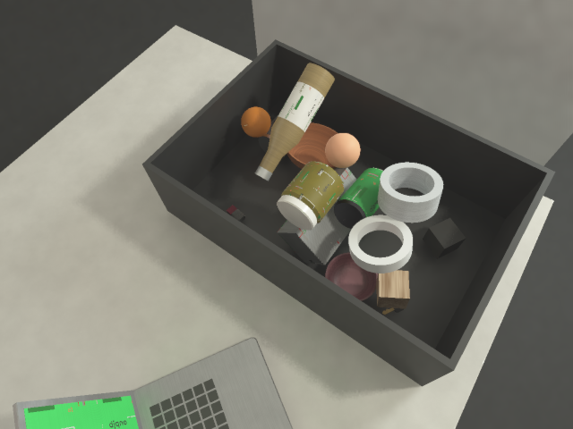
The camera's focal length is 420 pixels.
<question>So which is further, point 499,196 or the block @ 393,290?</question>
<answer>point 499,196</answer>
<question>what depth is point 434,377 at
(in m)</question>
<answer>0.647</answer>
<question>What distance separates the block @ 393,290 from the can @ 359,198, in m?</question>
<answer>0.168</answer>
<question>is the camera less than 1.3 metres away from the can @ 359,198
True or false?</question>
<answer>true</answer>
